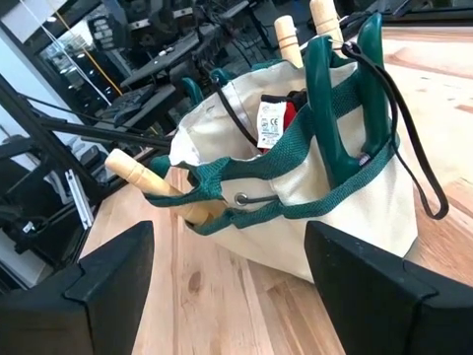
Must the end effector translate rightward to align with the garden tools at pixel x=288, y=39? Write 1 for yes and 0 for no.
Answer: 1
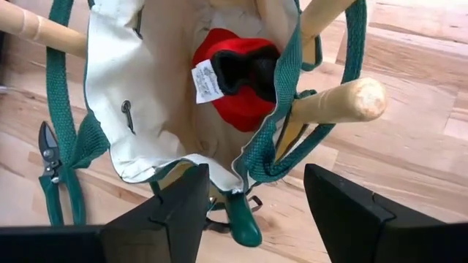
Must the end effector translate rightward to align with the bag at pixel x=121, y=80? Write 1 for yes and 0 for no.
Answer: 0
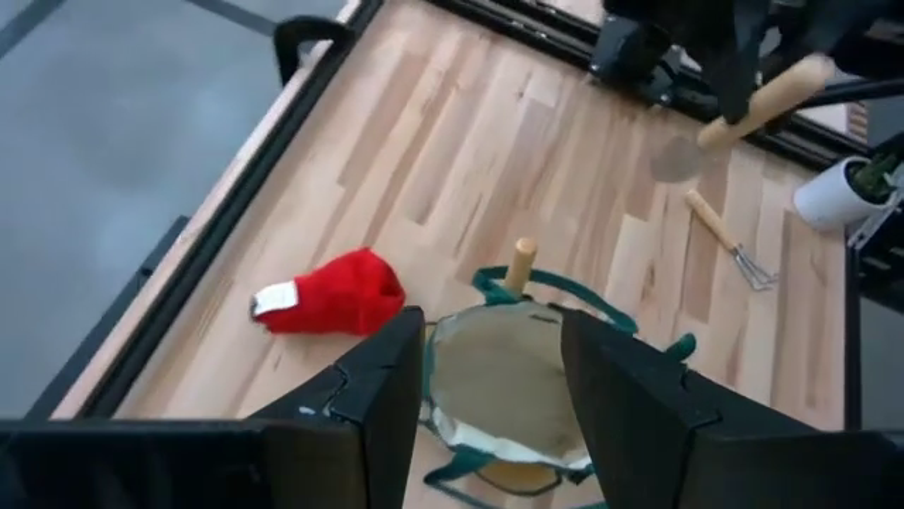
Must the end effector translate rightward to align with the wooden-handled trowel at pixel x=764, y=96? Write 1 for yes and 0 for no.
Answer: 1
